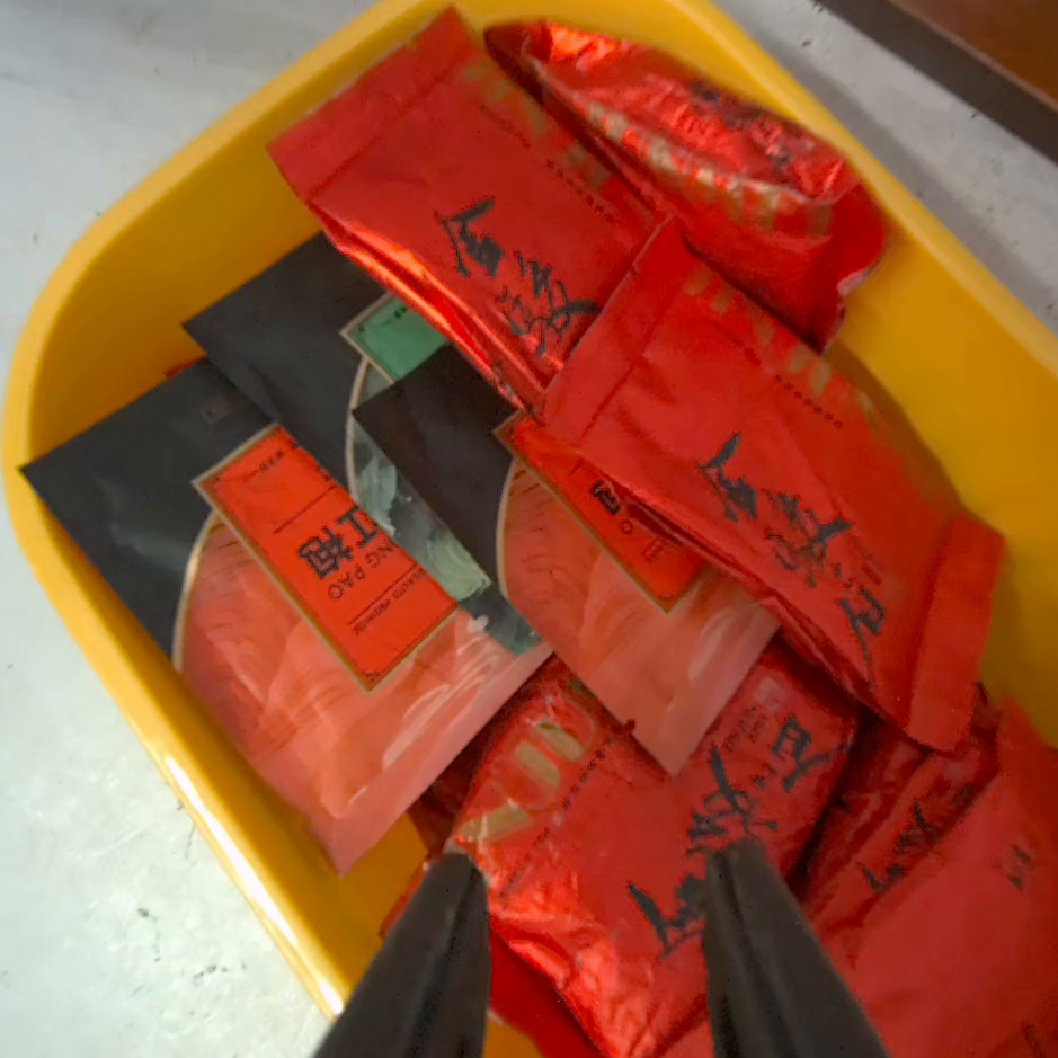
If a horizontal line swept down the image from its top edge, which would it touch first, the red packet at <585, 832> or the red foil pouch at <765, 194>?
Answer: The red foil pouch
If the red foil pouch at <765, 194> stays put and the red packet at <585, 832> is nudged so they separate, which way is the red packet at <585, 832> nudged, left or right, as the camera sees it?
Answer: Left
If the centre marker had to be moved to sit on the red foil pouch at <765, 194>, should the marker go left or right?
Answer: Right
